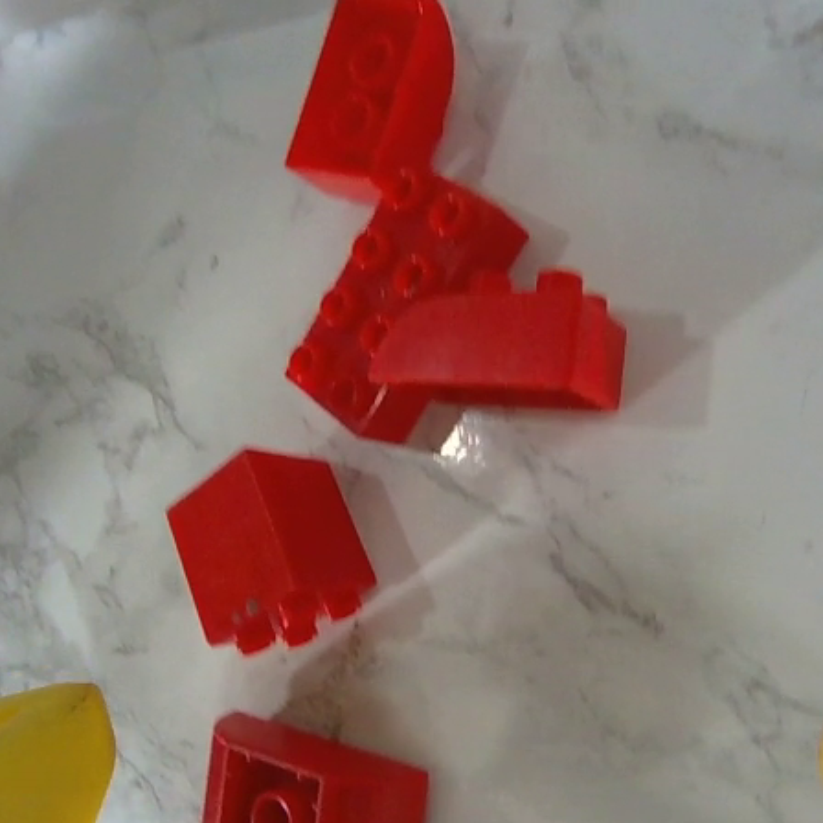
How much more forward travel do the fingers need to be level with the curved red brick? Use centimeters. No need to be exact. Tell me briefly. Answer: Close to 7 cm.
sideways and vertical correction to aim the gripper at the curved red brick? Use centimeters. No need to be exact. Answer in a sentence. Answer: You'd go 1 cm to the right and 3 cm up.
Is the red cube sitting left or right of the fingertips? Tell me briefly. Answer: Left!
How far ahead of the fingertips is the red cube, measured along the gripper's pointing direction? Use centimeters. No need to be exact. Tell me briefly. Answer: About 7 cm along the axis.
